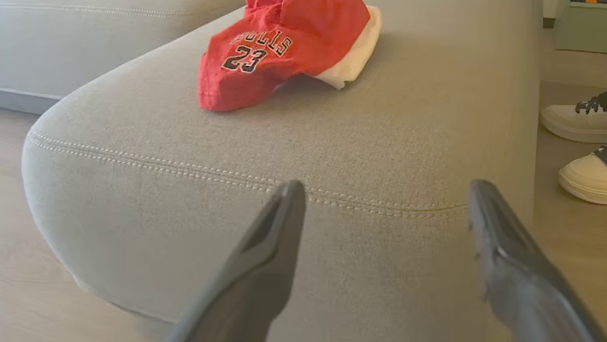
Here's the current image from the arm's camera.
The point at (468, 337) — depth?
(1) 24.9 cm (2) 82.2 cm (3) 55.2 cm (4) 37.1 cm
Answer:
4
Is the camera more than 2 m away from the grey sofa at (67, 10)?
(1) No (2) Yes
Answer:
1
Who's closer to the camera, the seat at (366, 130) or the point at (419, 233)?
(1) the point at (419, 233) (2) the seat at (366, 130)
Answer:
1
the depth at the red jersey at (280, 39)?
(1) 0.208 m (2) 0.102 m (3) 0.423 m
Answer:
3
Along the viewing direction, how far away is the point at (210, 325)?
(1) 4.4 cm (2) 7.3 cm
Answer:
2
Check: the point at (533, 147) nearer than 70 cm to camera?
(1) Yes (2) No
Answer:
1
